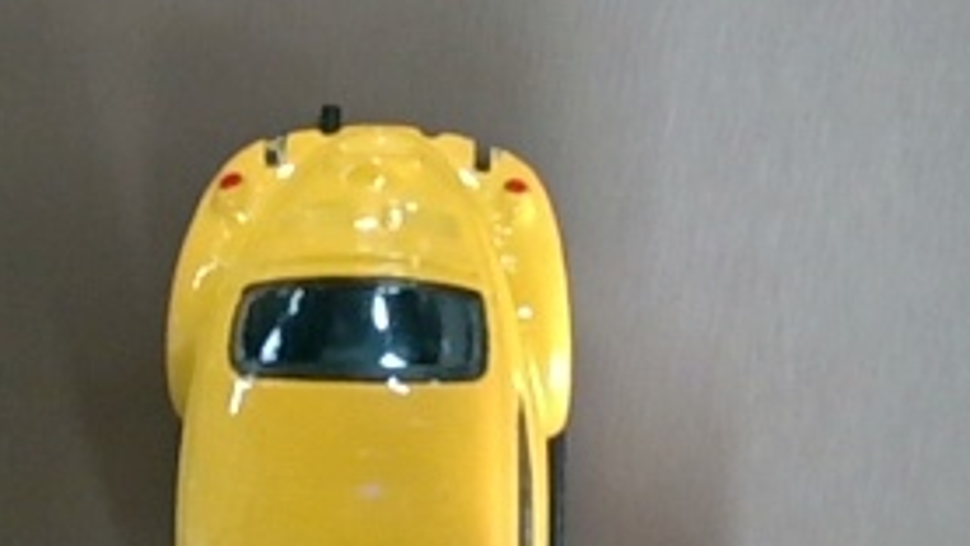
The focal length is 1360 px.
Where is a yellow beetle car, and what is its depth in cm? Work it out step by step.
Location: (369, 299)
Edge pixels: (176, 527), (547, 534)
Span in the image = sqrt((547 - 176)^2 + (534 - 527)^2) = 371 px
Physical span ≈ 3.7 cm
Distance from the camera = focal length * physical span / span in the image = 1360 * 3.7 / 371 = 13.6 cm
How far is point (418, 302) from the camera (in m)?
0.131
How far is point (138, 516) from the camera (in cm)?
16.6
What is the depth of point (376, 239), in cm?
13.3
